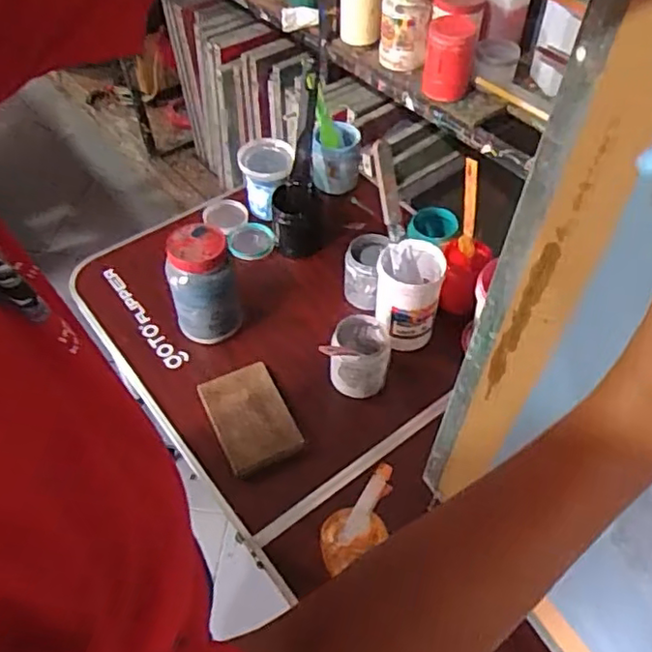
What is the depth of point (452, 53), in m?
1.19
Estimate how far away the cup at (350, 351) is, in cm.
90.6
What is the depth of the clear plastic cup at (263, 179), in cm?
112.0
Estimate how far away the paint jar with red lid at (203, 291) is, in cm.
93.0
